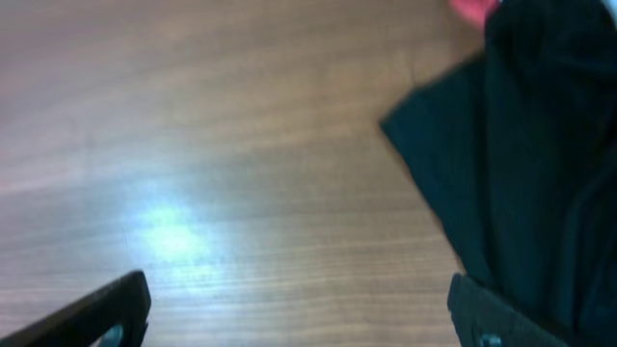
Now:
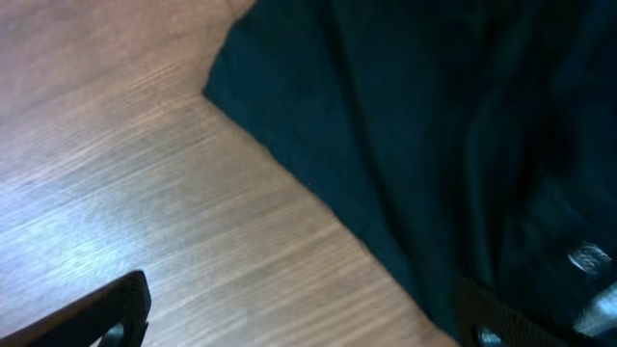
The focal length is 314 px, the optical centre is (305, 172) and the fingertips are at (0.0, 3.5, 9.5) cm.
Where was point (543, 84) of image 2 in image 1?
out of view
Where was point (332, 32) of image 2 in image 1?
[480, 111]
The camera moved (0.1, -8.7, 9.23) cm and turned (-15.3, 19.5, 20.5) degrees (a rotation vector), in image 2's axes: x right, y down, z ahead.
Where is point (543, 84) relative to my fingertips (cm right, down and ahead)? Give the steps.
Same point in image 1: out of view, so can't triangulate
Estimated depth: about 21.3 cm
Right of the camera: about 16.4 cm
Down from the camera: about -6.1 cm
From the fingertips = (right, down, depth) - fingertips = (16.4, -6.1, 21.3) - (0.0, 3.5, 9.5) = (16.4, -9.6, 11.8) cm
Between the fingers? no
